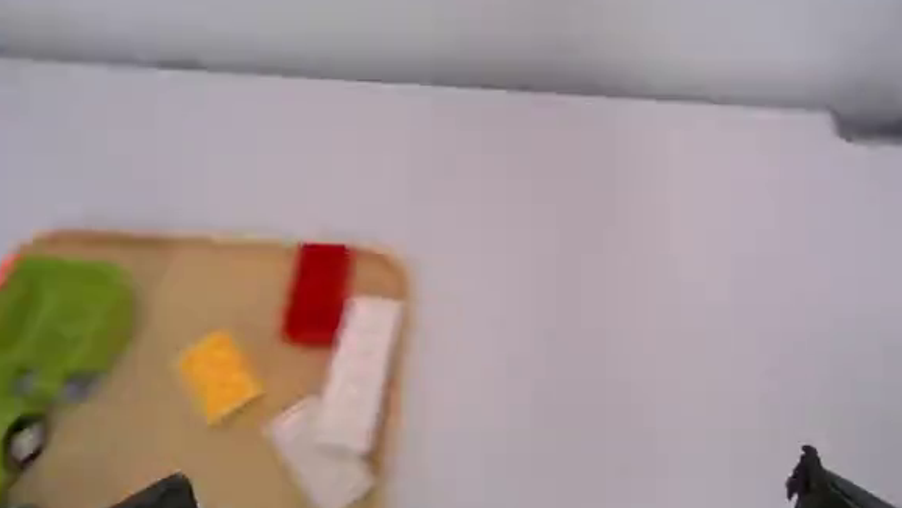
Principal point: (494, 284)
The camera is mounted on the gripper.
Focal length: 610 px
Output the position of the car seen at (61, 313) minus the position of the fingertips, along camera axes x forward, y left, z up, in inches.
10.6, 10.3, 0.7
